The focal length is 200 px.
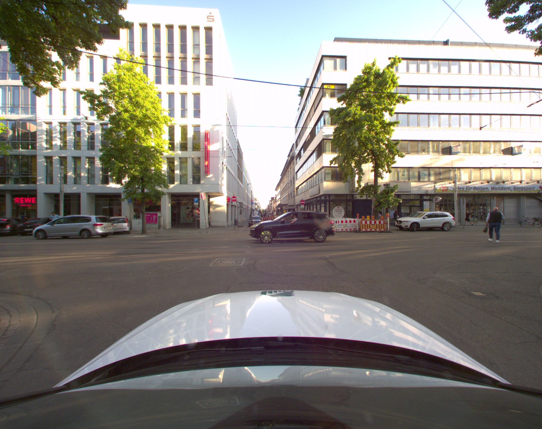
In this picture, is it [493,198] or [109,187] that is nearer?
[109,187]

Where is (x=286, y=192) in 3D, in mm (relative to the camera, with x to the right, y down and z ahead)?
(3471, -5795, 58211)

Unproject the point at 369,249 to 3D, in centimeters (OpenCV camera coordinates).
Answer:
(393, 150, 846)

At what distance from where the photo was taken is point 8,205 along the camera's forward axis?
20.8 meters

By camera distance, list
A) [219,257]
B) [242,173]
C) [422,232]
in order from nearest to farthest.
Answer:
[219,257] < [422,232] < [242,173]

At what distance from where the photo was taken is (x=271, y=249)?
886 centimetres

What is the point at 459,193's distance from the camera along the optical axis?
2374cm

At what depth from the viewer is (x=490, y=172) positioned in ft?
79.9

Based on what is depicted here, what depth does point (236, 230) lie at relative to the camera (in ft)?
66.3

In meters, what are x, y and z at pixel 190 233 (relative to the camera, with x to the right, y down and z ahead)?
(-7.42, 1.71, 17.92)

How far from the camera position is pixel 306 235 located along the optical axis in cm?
1100

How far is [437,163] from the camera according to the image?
910 inches

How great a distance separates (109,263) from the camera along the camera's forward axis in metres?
6.40

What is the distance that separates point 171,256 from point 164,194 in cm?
1213

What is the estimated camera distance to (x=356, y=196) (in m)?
22.2

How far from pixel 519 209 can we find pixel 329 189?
2363 centimetres

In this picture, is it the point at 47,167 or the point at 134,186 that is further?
the point at 47,167

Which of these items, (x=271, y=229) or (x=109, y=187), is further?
(x=109, y=187)

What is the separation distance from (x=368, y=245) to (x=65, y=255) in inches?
501

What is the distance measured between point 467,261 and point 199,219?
2406cm

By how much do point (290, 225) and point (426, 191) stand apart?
20556 millimetres

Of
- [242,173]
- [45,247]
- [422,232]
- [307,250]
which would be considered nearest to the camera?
[307,250]

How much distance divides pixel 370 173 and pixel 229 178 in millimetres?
18141
